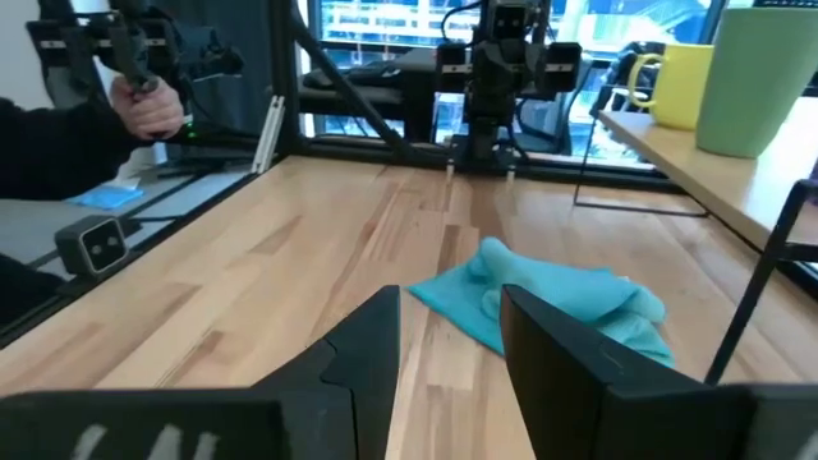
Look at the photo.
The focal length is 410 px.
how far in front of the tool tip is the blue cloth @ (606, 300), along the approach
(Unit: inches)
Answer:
Roughly 7.7 inches.
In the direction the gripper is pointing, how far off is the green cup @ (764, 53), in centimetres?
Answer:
Roughly 27.8 centimetres.
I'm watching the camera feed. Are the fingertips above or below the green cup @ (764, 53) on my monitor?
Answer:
Below.
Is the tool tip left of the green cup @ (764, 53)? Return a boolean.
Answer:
True
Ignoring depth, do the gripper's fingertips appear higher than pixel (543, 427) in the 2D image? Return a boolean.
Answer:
True.
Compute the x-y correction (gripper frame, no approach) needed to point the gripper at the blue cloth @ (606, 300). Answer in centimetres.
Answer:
14.2 centimetres right; 11.3 centimetres down.
